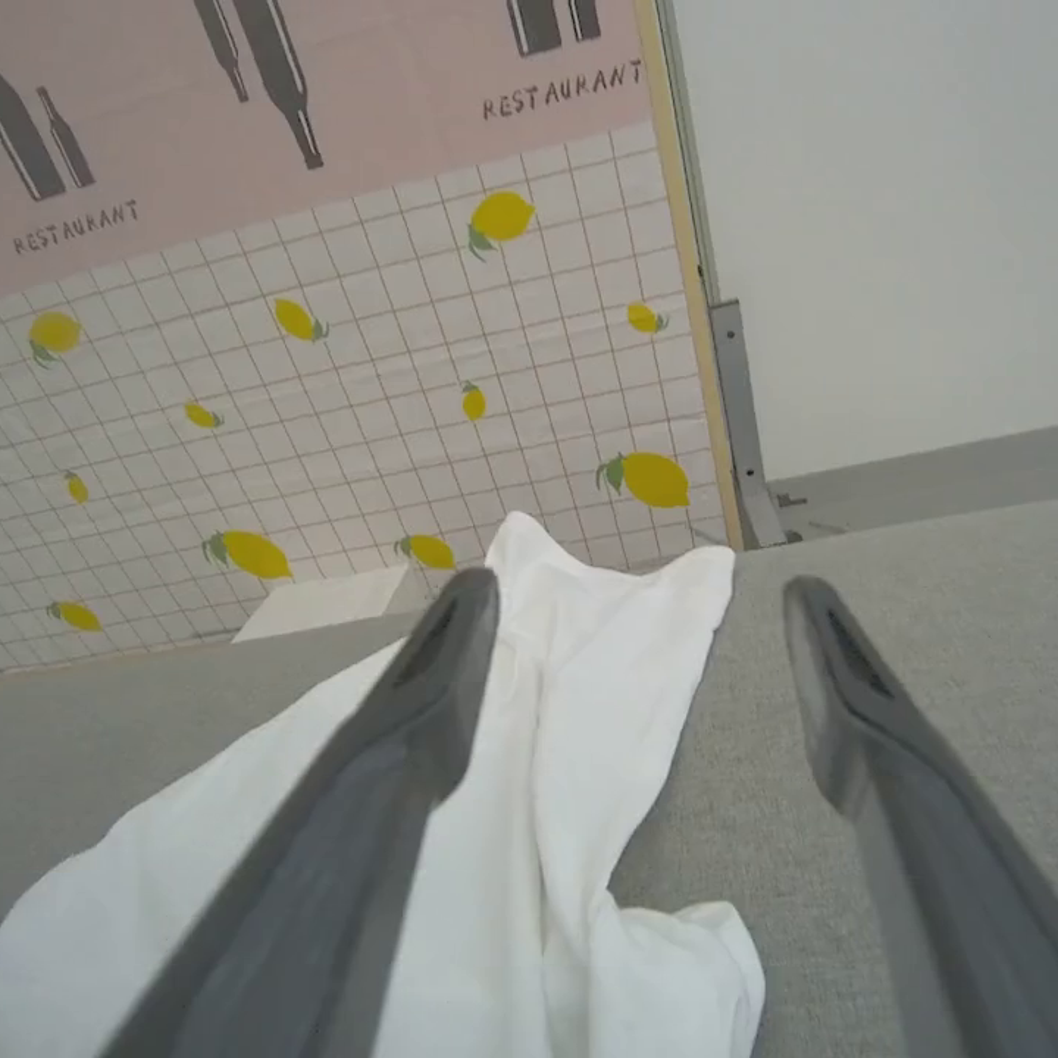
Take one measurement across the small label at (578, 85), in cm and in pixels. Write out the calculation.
True size ≈ 17.1 cm
Edges: (483, 110), (641, 70)
Size in the image = √((641 − 483)² + (110 − 70)²) = 163 px
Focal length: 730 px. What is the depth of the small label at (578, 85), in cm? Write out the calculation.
Depth = focal length × true size ÷ size in the image = 730 × 17.1 ÷ 163 = 76.6 cm
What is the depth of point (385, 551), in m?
1.036
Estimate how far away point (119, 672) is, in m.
0.514
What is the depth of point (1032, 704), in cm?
29.8
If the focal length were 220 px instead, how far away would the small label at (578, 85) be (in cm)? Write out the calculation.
Depth = focal length × true size ÷ size in the image = 220 × 17.1 ÷ 163 = 23.1 cm
